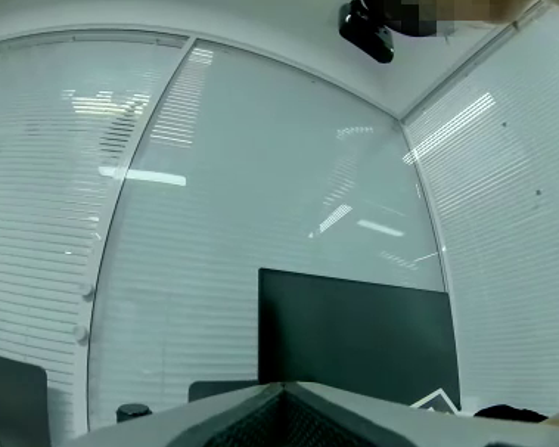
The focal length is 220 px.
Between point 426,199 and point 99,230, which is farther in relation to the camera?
point 426,199

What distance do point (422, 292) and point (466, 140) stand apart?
0.914 m

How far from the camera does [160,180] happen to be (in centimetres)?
58.5

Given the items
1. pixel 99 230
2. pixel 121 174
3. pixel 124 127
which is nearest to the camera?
pixel 99 230

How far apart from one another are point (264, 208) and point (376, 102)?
3.842 ft

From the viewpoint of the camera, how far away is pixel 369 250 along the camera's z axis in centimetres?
76.6

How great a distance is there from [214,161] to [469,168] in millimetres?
1120

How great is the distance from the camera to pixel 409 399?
359mm

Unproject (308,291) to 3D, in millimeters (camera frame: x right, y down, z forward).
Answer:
(54, 121, 386)

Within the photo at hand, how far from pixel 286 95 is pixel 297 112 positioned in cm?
12.2

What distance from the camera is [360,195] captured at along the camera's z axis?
2.861 ft

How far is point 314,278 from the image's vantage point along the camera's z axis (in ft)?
1.325

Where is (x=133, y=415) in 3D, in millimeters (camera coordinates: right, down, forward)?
(-269, 328, 260)

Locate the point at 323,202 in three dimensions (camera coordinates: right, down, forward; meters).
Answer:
(0.152, -0.073, 0.773)

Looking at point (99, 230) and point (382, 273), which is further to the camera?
point (382, 273)

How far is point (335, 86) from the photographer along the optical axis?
48.80 inches

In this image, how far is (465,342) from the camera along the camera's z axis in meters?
0.696

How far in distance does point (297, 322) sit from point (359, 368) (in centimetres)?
16.2

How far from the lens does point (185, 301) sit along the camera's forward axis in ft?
1.550

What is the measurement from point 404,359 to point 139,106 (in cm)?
106.7

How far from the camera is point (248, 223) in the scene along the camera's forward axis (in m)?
0.629

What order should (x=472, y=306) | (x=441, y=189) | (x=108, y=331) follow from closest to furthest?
1. (x=108, y=331)
2. (x=472, y=306)
3. (x=441, y=189)

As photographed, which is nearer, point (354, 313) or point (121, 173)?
point (354, 313)
